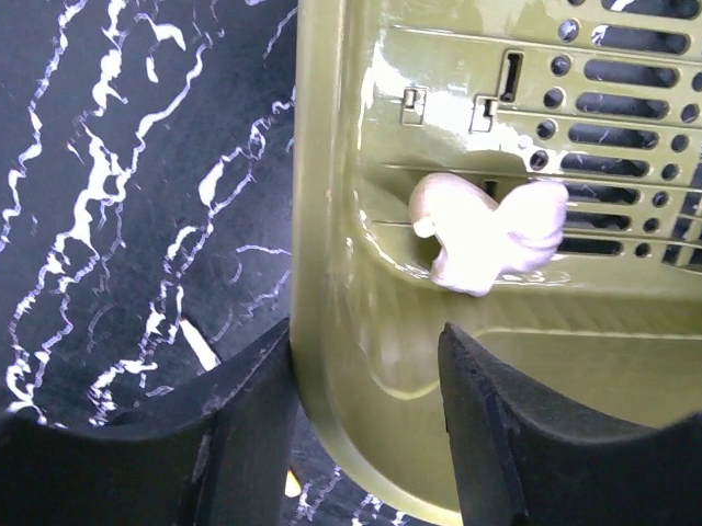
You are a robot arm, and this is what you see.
Query: Out of the spot at 562,384 and the spot at 484,174, which is closer in?
Result: The spot at 562,384.
Query: Would you say the spot at 360,119 lies more than 130 mm from where the camera is?
Result: Yes.
Query: Is the camera more than 500 mm away from the spot at 646,67?
Result: No.
Query: what is the distance from camera to the spot at 679,258 minus the distance to the spot at 200,491
Report lengths in mm.
Result: 202 mm.
Query: The spot at 212,375 is less than 51 mm from camera, true?
Result: No.
Query: Taking depth into account, what's the distance between the spot at 212,375 and the spot at 679,258 in mm?
Result: 281 mm.
